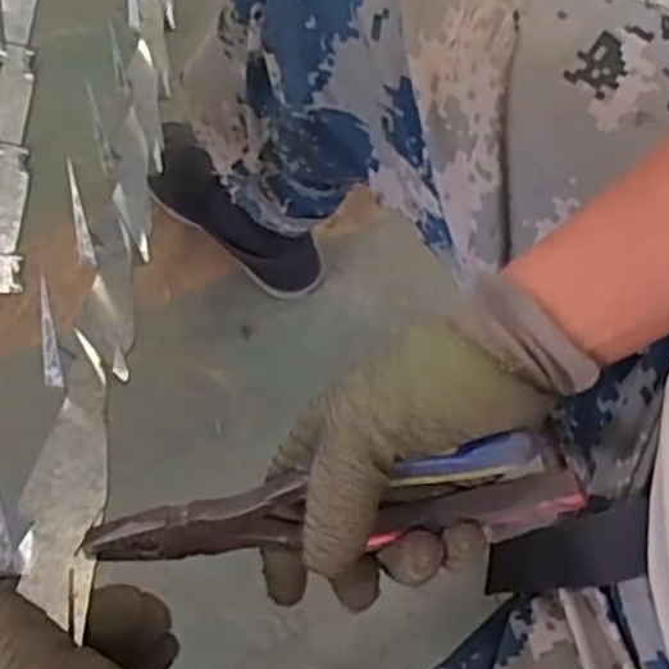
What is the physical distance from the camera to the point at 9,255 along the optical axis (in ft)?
3.135

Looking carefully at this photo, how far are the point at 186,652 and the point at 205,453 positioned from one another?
20.4 cm

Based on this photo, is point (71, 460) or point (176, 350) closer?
point (71, 460)

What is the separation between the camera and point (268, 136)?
0.695m

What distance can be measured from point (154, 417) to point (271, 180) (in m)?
0.297

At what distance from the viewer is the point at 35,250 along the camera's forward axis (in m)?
0.965

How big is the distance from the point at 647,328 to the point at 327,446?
14.2 centimetres

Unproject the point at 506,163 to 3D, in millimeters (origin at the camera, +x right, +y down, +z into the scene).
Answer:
(95, -94, 470)

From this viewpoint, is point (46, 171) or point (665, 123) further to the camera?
point (46, 171)

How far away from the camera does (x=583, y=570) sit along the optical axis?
0.402m

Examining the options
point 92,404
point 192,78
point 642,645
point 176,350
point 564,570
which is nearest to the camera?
point 642,645

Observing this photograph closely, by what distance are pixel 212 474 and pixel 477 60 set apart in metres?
0.569

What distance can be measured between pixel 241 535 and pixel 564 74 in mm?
290

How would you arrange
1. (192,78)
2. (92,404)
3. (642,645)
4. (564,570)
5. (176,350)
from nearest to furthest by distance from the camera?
(642,645)
(564,570)
(92,404)
(192,78)
(176,350)

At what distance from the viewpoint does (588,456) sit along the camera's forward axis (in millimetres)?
455

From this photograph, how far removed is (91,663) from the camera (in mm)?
332

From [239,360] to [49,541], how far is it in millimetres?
531

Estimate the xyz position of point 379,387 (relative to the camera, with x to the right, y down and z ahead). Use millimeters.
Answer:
(18, 21, 341)

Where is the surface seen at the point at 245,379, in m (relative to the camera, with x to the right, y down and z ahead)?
(-0.097, 0.050, 0.933)

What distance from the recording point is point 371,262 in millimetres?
962

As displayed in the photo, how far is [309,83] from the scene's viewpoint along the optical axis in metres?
0.545

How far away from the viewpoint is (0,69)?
41.57 inches
